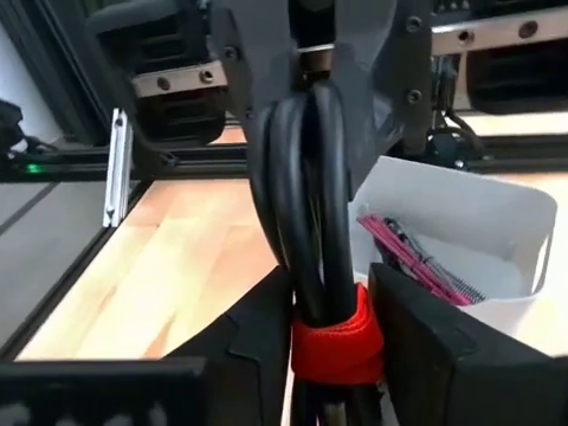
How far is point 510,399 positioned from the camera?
0.147 ft

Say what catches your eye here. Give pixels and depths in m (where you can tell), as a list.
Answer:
- magenta-red cable (413, 265)
- white bin (503, 238): 0.330 m
- red-orange band (339, 349)

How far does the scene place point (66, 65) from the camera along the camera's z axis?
234.2 cm

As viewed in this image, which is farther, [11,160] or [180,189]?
[11,160]

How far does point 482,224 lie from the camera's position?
1.113ft

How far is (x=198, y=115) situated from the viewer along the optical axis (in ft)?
0.510

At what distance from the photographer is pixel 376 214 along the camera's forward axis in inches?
15.36

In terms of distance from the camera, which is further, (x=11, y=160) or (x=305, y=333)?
(x=11, y=160)

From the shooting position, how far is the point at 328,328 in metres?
0.086

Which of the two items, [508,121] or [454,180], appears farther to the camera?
[508,121]

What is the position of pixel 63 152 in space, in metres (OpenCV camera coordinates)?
(-0.352, -0.098, 0.620)

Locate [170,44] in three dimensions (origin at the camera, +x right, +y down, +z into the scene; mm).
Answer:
(-41, -61, 140)

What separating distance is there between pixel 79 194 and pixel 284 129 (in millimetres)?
549

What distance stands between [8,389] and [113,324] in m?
0.348

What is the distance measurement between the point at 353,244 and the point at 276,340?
31.8 cm

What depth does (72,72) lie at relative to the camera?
2.376m

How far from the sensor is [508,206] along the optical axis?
31.8 centimetres

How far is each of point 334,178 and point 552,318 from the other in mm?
308
